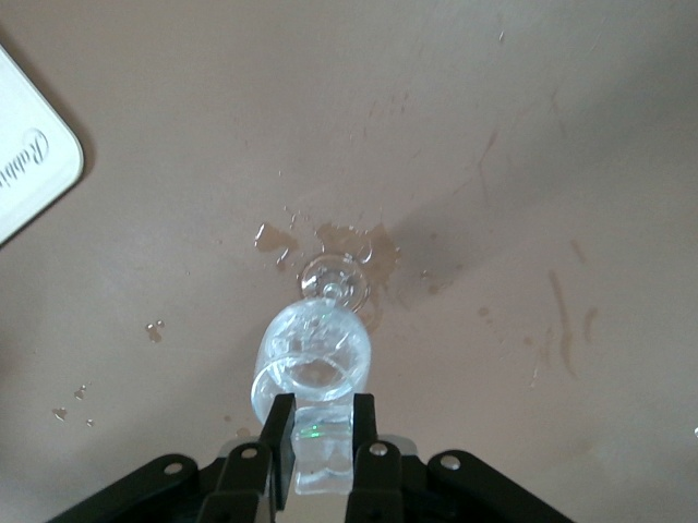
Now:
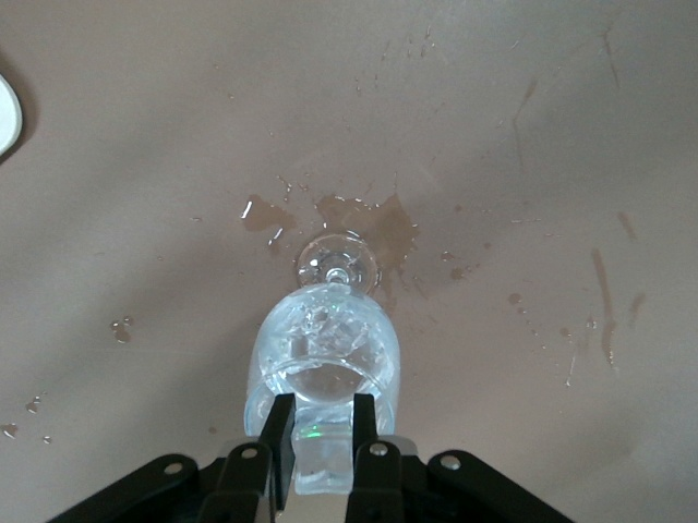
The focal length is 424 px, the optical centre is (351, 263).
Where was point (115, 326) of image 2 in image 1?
[149, 328]
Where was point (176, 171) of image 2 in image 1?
[202, 202]
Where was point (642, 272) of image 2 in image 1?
[594, 291]
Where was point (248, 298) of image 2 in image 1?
[259, 306]
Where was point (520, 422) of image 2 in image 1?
[492, 418]
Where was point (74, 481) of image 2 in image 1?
[111, 459]
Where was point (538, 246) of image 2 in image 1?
[502, 268]
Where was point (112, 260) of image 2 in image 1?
[149, 274]
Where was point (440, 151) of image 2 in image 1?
[418, 189]
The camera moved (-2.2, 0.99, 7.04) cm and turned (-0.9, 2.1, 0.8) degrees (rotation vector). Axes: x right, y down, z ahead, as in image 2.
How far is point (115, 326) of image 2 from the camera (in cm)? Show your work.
Match in image 1: (149, 328)
Lens distortion: small
With the camera's turn undone = (149, 328) rotated by (0.9, -2.1, -0.8) degrees = (131, 325)
Parallax in x = 131 - 115 = 16 px
Pixels from centre = 131 - 351 = -220 px
Depth = (focal length * move right - pixels from centre * move ahead) / parallax = (424 * (-2.2) - (-220) * 7.04) / 16 = (-932.8 - (-1548.8)) / 16 = 616 / 16 = 38.5 cm
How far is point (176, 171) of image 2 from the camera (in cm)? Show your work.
Match in image 1: (202, 202)
Lens distortion: small
With the camera's turn undone = (202, 202) rotated by (0.9, -2.1, -0.8) degrees = (183, 197)
Parallax in y = 197 - 171 = 26 px
Pixels from centre = 197 - 263 = -66 px
Depth = (focal length * move down - pixels from centre * move ahead) / parallax = (424 * 0.99 - (-66) * 7.04) / 26 = (419.76 - (-464.64)) / 26 = 884.4 / 26 = 34.0 cm
